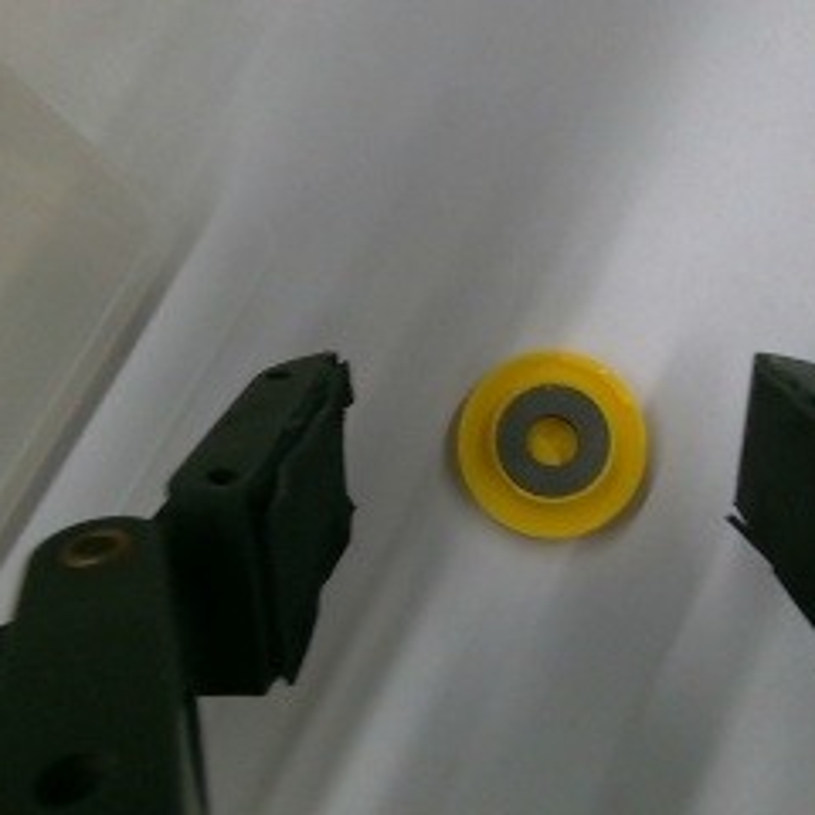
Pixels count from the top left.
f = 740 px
Measured across, the yellow disc comes to 30 mm.
The yellow disc lies at roughly 116 mm from the camera.
